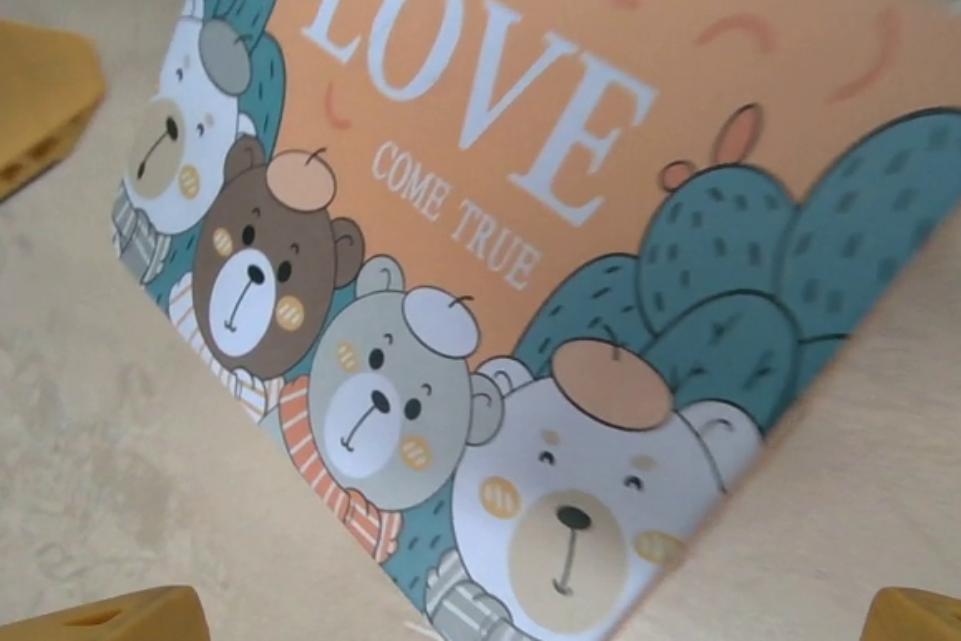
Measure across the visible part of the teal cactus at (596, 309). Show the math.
Actual size ≈ 2.0 cm
Opposite edges: (526, 328), (637, 298)
Size in pixels = √((637 − 526)² + (328 − 298)²) = 115 px
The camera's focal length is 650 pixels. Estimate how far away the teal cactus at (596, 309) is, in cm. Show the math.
Depth = focal length × actual size / size in pixels = 650 × 2.0 / 115 = 11.3 cm
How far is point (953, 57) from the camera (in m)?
0.079
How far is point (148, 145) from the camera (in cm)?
17.1
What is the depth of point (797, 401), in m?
0.090
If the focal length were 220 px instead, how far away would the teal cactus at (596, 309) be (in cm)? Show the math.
Depth = focal length × actual size / size in pixels = 220 × 2.0 / 115 = 3.8 cm
